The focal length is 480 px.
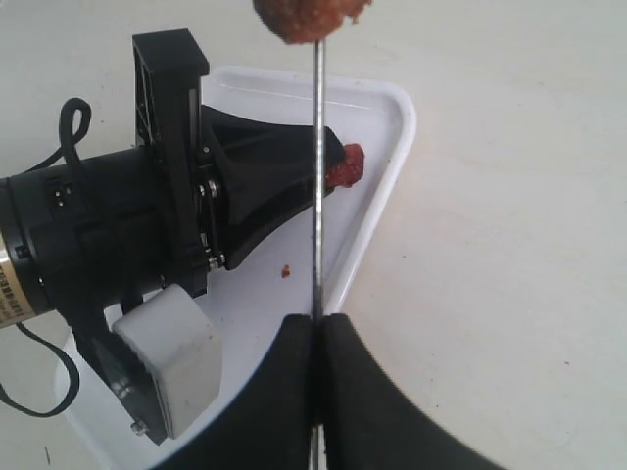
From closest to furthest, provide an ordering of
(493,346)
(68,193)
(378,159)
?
(68,193)
(493,346)
(378,159)

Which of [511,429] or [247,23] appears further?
[247,23]

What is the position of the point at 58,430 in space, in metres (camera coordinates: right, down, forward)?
(-0.167, 0.142, 0.321)

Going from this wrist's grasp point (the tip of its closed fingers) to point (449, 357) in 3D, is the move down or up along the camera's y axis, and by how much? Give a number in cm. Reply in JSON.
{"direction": "down", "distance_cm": 2.4}

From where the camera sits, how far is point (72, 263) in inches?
6.46

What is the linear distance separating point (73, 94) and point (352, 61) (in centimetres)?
31.8

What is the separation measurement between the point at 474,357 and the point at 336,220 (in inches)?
3.69

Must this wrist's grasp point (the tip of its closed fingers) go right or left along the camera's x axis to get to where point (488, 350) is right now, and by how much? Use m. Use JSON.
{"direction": "right", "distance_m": 0.067}

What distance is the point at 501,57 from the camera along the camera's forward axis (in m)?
0.229

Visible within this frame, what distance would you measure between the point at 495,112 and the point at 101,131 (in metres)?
0.331

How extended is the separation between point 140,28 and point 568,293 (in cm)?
41.2

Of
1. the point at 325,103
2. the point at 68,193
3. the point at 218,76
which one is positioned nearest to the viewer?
the point at 68,193

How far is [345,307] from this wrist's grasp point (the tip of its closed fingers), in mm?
112

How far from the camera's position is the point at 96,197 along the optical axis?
0.169 meters

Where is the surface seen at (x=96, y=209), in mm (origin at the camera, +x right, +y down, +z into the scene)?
(-75, -2, 168)

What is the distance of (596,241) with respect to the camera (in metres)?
0.182

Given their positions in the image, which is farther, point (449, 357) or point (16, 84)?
point (16, 84)

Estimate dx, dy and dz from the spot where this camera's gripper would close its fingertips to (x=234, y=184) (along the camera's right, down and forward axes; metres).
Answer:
(-0.031, -0.045, 0.063)

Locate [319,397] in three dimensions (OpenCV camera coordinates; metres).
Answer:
(0.002, 0.038, 0.103)

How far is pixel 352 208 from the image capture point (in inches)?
9.67

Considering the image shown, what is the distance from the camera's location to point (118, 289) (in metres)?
0.176

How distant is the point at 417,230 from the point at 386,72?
0.095 metres

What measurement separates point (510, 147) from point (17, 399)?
1.235 ft

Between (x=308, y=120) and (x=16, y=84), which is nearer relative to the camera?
(x=308, y=120)

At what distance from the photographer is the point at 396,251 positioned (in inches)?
8.88

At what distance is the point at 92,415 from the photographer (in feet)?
0.993

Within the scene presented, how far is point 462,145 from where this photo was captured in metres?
0.225
